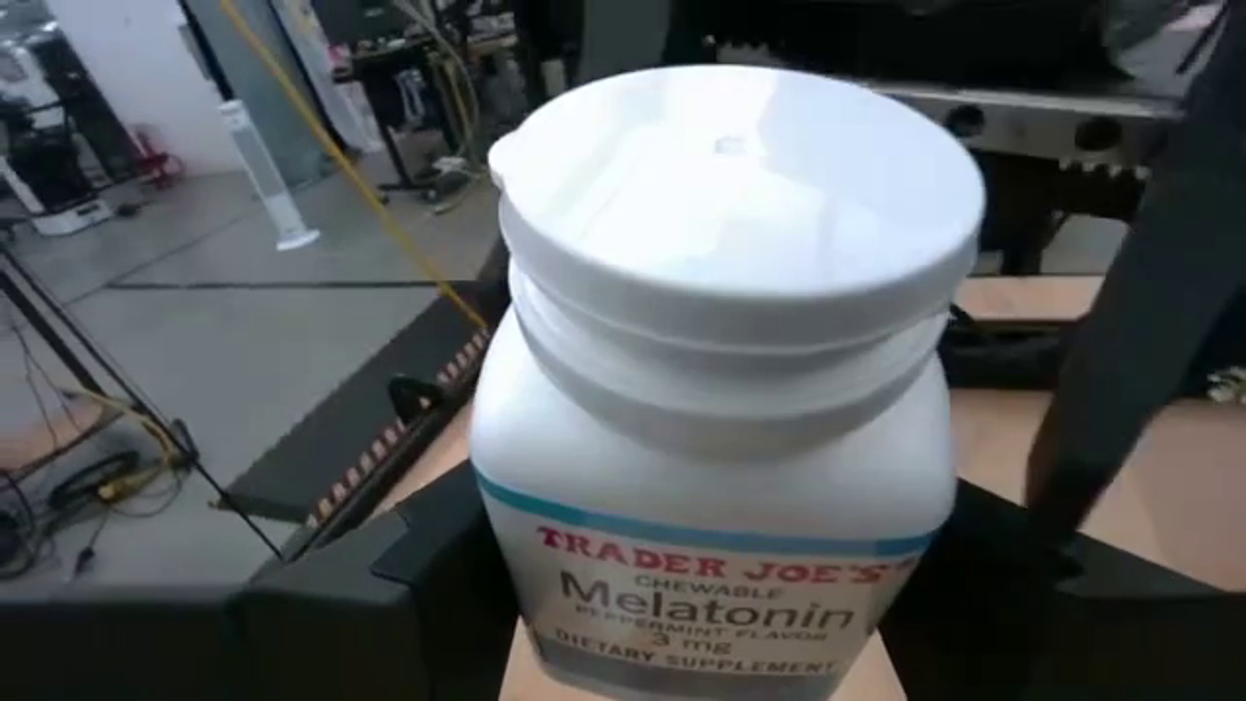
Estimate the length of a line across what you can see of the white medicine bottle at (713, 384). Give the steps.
Actual span ≈ 4.8 cm
Opposite edges: (484, 369), (948, 401)
Span in pixels = sqrt((948 - 484)^2 + (401 - 369)^2) = 465 px
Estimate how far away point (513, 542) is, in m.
0.072
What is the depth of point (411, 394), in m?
0.615
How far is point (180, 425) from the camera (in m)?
2.447
